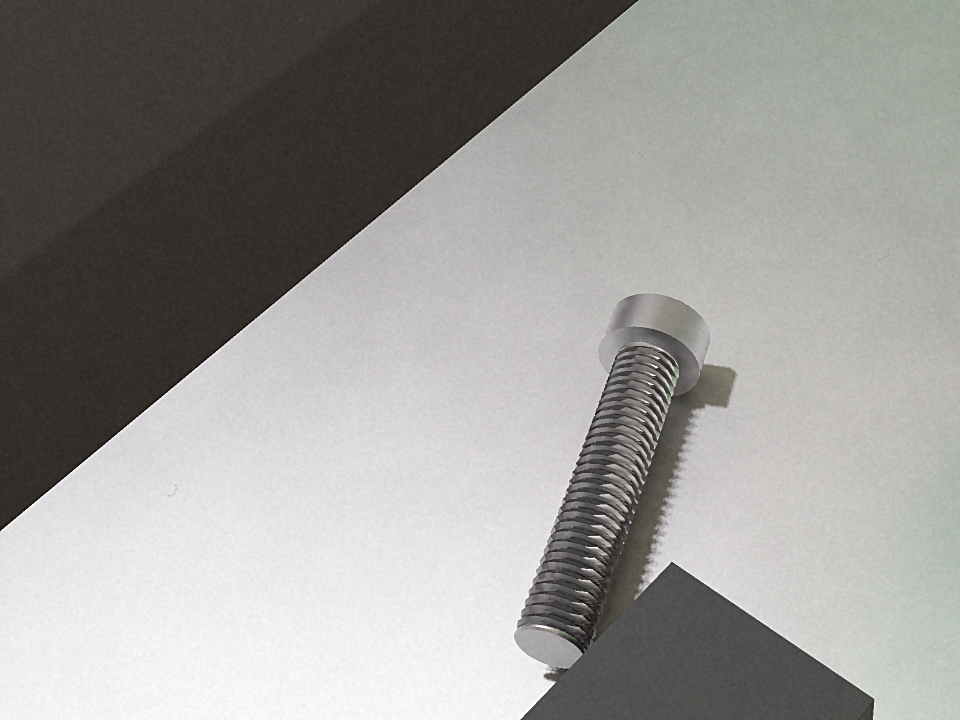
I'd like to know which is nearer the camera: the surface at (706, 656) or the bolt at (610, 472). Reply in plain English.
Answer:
Closer: the surface at (706, 656)
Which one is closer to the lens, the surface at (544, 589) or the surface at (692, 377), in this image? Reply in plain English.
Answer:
The nearer one is the surface at (544, 589).
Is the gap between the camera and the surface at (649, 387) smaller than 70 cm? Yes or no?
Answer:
Yes.
